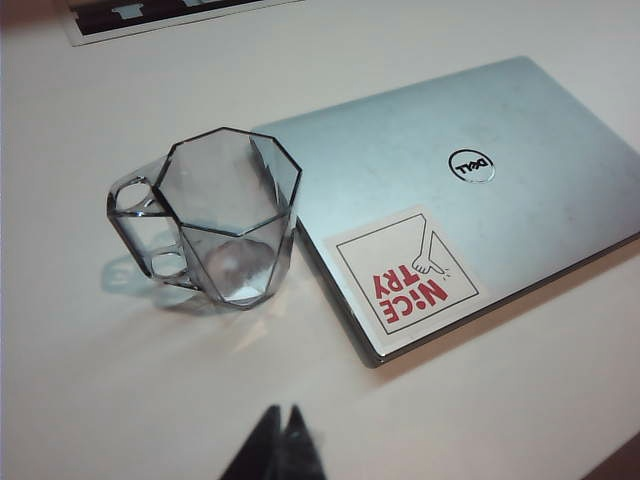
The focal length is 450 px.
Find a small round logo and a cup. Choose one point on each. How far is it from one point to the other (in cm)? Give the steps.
Small round logo: at (470, 165), depth ≈ 39.3 cm
Cup: at (218, 247), depth ≈ 24.6 cm
Difference in the image plane ≈ 19.5 cm
Depth difference = 39.3 - 24.6 = 14.7 cm
Total distance = sqrt(difference in the image plane^2 + depth difference^2) = sqrt(19.5^2 + 14.7^2) = 24.4 cm
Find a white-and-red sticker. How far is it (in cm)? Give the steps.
Pixel: (407, 277)
Edges: (377, 222), (439, 326)
Span in the image = sqrt((439 - 377)^2 + (326 - 222)^2) = 121 px
True span ≈ 9.1 cm
Distance = focal length * true span / span in the image = 450 * 9.1 / 121 = 33.8 cm
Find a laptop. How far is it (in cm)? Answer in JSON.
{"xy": [456, 190], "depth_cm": 37.5}
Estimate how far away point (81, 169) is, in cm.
37.8
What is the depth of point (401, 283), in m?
0.320
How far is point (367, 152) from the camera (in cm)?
39.0
